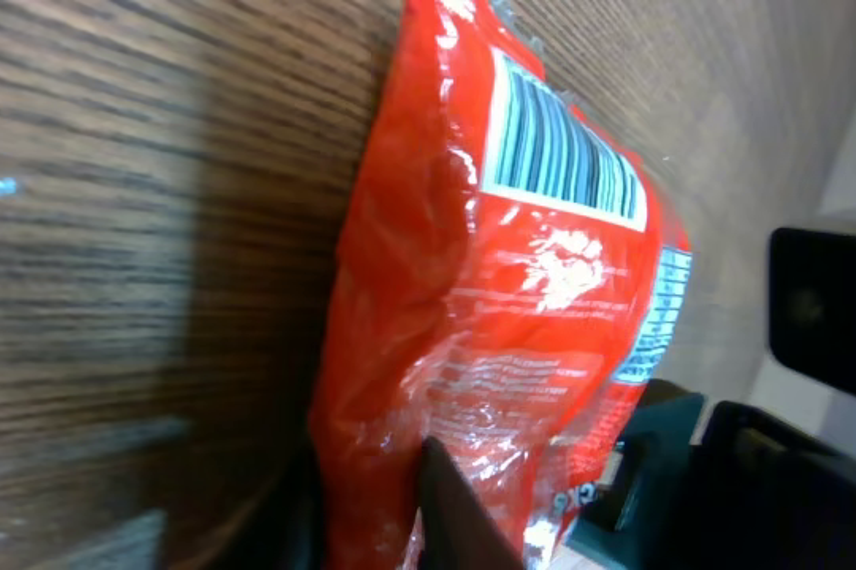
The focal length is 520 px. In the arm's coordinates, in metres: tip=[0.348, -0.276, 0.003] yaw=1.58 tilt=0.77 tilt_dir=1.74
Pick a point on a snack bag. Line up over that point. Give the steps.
Snack bag: pixel (514, 254)
Going straight down, the gripper lands at: (312, 429)
Gap right in the image ≈ 0.016 m
Gap up in the image ≈ 0.042 m
Image right, in the arm's axes = (cos(yaw), sin(yaw)) = (cos(1.58), sin(1.58)) = (-0.009, 1.000)
Image up, in the arm's axes = (-sin(yaw), cos(yaw)) = (-1.000, -0.009)
Move = gap right * image right + gap up * image up = 0.016 * (-0.009, 1.000) + 0.042 * (-1.000, -0.009) = (-0.042, 0.016) m
New position = tip + move = (0.348, -0.276) + (-0.042, 0.016) = (0.306, -0.260) m
Length of the move = sqrt((-0.042)^2 + 0.016^2) = 0.045 m
Lined up before the move (within 0.02 m)? 0.045 >= 0.02, so no
